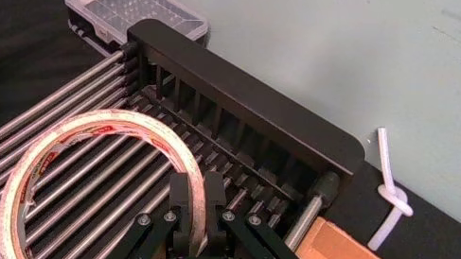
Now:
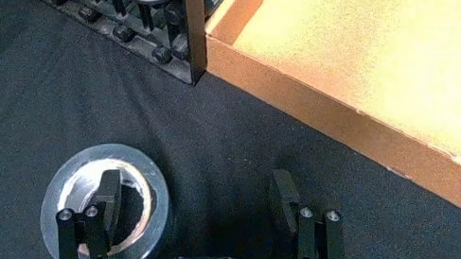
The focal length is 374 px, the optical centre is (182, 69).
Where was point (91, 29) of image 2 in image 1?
out of view
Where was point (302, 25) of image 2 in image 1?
out of view
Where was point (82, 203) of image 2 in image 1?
out of view
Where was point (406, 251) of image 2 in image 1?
out of view
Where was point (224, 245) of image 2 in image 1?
out of view
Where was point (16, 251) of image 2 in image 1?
out of view
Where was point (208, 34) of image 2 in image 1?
out of view
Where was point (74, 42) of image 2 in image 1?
out of view
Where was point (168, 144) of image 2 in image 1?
out of view
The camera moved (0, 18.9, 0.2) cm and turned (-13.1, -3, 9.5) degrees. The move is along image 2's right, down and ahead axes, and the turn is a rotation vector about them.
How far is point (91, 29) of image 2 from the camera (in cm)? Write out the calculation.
Same point in image 1: out of view, so can't triangulate
Depth ~ 25.9 cm
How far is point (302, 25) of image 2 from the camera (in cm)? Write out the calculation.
Same point in image 1: out of view, so can't triangulate
Depth ~ 24.6 cm
